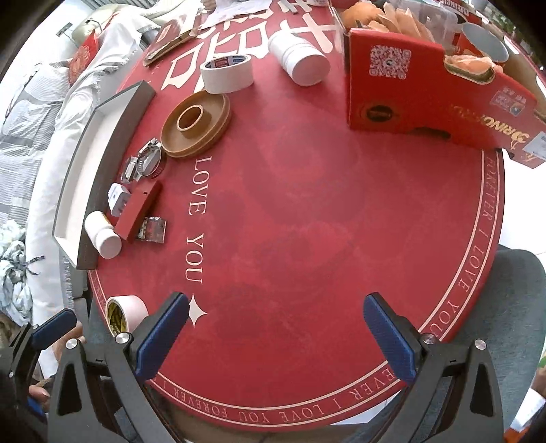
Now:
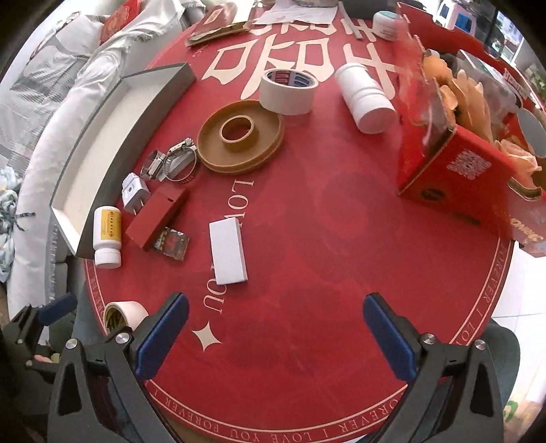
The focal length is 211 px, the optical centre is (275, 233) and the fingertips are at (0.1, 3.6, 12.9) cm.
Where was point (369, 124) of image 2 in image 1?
[303, 75]
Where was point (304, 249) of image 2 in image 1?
[265, 202]
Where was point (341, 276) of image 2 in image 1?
[307, 220]
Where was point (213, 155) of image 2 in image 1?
[175, 146]
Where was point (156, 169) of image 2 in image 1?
[132, 172]
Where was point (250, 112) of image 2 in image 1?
[200, 101]
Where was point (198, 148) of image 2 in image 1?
[162, 143]
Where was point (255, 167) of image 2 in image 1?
[209, 143]
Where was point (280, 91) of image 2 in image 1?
[219, 74]
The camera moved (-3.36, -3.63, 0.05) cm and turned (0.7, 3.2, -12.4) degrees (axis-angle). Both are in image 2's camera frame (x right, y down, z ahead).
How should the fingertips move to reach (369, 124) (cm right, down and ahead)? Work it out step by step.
Same point in image 1: (303, 75)
Lens distortion: large, but it has little effect on this depth
Without the rotation = (303, 75) rotated by (-0.7, -3.2, 12.4) degrees = (323, 89)
Disparity in x = 323 - 369 = -46 px
Pixels from centre = 323 - 275 = 48 px
Depth = (focal length * move right - pixels from centre * move ahead) / disparity = (211 * (-3.36) - 48 * 0.05) / (-46) = (-708.96 - 2.4) / (-46) = -711.36 / (-46) = 15.5 cm
Right of the camera ~ 8.3 cm
Down from the camera ~ -9.6 cm
From the fingertips = (right, down, depth) - fingertips = (8.3, -9.6, 15.5) - (0.1, 3.6, 12.9) = (8.2, -13.2, 2.6) cm
Between the fingers? no
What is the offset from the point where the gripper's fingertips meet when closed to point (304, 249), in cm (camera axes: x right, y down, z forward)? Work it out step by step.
Same point in image 1: (265, 202)
Lens distortion: small
Without the rotation = (265, 202) rotated by (-0.7, -3.2, 12.4) degrees = (260, 202)
Disparity in y = 202 - 249 = -47 px
Pixels from centre = 202 - 233 = -31 px
Depth = (focal length * move down - pixels from centre * move ahead) / disparity = (211 * (-3.63) - (-31) * 0.05) / (-47) = (-765.93 - (-1.55)) / (-47) = -764.38 / (-47) = 16.3 cm
Right of the camera = (x - centre x) * depth / focal length = (304 - 275) * 16.3 / 211 = 2.2 cm
Down from the camera = (y - centre y) * depth / focal length = (249 - 233) * 16.3 / 211 = 1.2 cm
From the fingertips = (right, down, depth) - fingertips = (2.2, 1.2, 16.3) - (0.1, 3.6, 12.9) = (2.1, -2.4, 3.4) cm
Between the fingers? no
